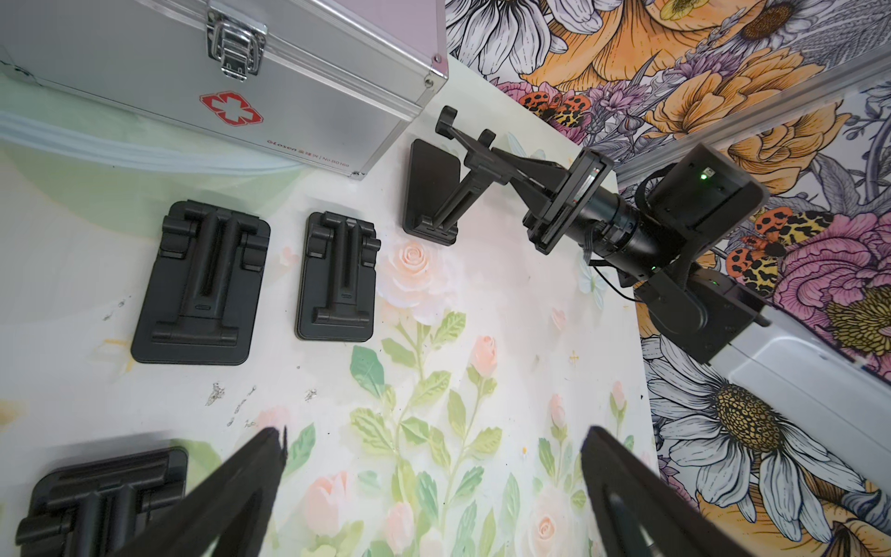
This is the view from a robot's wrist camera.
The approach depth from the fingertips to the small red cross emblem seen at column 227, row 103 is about 20.0 cm.
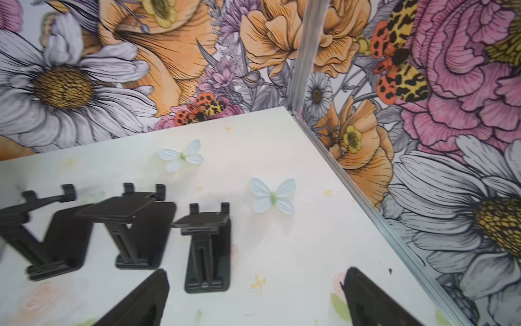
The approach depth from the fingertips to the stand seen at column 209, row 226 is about 11.9 cm.
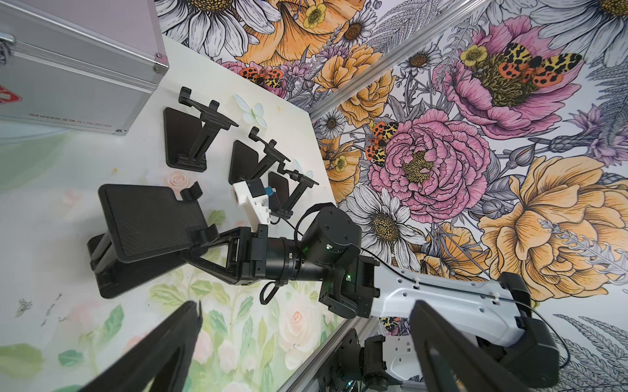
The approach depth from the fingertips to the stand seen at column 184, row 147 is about 34.1 cm.
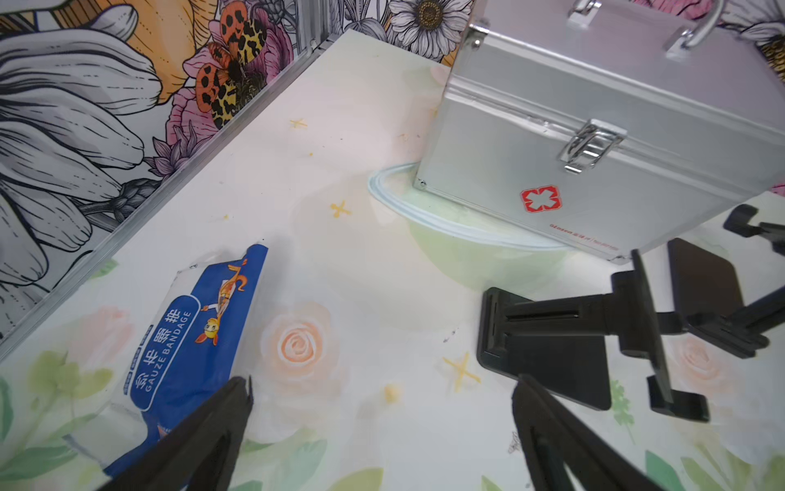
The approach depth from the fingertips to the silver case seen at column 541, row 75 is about 16.2 cm.
